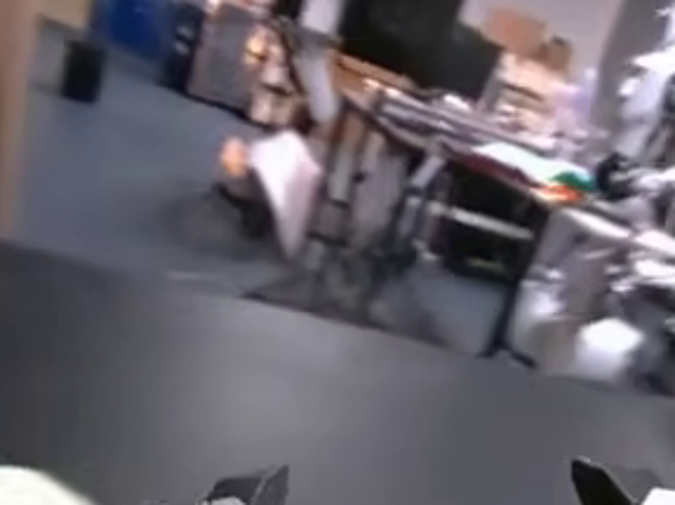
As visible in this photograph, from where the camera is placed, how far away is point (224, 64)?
6.25 meters

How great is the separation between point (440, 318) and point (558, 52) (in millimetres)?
4359

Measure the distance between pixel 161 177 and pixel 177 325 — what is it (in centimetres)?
347.8

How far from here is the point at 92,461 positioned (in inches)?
15.78

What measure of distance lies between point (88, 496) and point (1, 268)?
25.7cm

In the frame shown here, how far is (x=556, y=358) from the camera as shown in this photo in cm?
188.2

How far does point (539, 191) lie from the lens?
1854mm

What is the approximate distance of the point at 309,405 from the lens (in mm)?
522

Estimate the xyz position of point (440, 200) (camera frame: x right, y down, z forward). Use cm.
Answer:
(56.4, -27.4, 415.4)

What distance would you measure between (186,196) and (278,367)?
10.893ft

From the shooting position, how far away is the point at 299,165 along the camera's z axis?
11.610 ft

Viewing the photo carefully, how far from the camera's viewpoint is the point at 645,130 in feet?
9.29

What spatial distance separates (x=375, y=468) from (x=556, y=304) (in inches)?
104.75

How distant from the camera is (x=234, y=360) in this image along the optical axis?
0.55m

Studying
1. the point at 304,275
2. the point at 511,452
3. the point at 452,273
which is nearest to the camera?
the point at 511,452

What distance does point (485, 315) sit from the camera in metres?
3.45

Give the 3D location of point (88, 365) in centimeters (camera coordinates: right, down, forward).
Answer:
(-15.3, 7.0, 48.7)

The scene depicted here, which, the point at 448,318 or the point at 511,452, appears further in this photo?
the point at 448,318

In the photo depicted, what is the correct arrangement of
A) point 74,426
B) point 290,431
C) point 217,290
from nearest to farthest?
point 74,426, point 290,431, point 217,290

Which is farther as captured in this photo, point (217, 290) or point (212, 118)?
point (212, 118)

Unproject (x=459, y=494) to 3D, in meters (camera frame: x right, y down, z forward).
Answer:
(0.078, 0.153, 0.476)

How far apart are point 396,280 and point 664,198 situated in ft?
4.05

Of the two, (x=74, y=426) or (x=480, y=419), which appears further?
(x=480, y=419)
